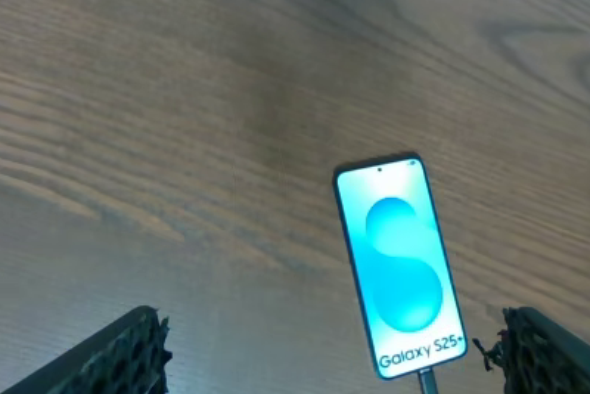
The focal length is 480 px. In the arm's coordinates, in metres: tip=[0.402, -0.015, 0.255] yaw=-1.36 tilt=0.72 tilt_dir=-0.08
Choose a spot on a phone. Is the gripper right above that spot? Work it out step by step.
Phone: pixel (406, 289)
Where the gripper would land: (237, 291)
Gap right in the image ≈ 0.124 m
Gap up in the image ≈ 0.003 m
Image right, in the arm's axes = (cos(yaw), sin(yaw)) = (cos(-1.36), sin(-1.36)) = (0.209, -0.978)
Image up, in the arm's axes = (-sin(yaw), cos(yaw)) = (0.978, 0.209)
Move = gap right × image right + gap up × image up = 0.124 × (0.209, -0.978) + 0.003 × (0.978, 0.209) = (0.029, -0.121) m
Target = tip + move = (0.402, -0.015) + (0.029, -0.121) = (0.431, -0.136) m
Distance to move = √(0.029² + (-0.121)²) = 0.124 m
Lined up (within 0.02 m)? 0.124 ≥ 0.02, so no
